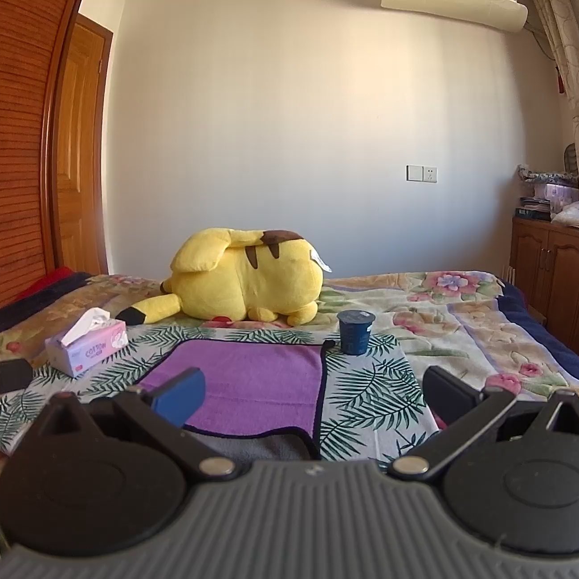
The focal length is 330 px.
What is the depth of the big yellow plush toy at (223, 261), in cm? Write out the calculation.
Physical span ~ 21.5 cm
Endpoints: (223, 228), (223, 316)
Apparent span = 316 - 228 = 88 px
Distance from the camera = focal length * physical span / apparent span = 330 * 21.5 / 88 = 80.6 cm
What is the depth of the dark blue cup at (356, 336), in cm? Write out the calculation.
Physical span ~ 8.1 cm
Endpoints: (356, 310), (356, 355)
Apparent span = 355 - 310 = 45 px
Distance from the camera = focal length * physical span / apparent span = 330 * 8.1 / 45 = 59.4 cm
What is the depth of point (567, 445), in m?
0.05
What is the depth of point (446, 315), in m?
0.80
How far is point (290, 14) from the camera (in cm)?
139.0
